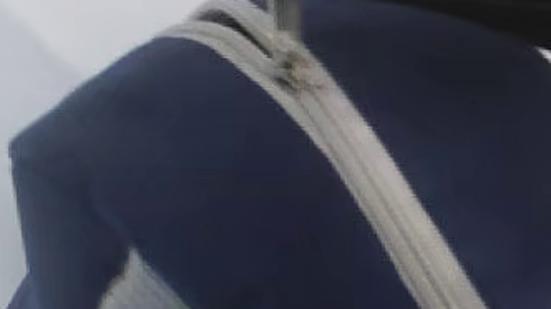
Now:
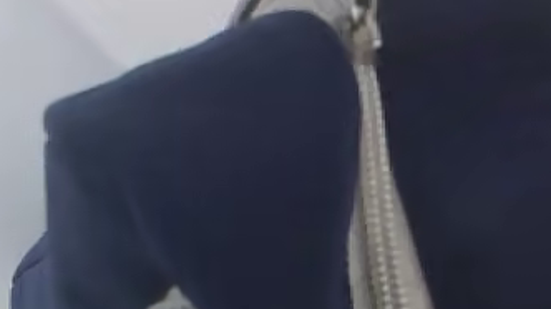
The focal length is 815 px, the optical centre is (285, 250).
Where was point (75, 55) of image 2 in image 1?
[54, 81]
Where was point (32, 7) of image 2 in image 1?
[13, 36]
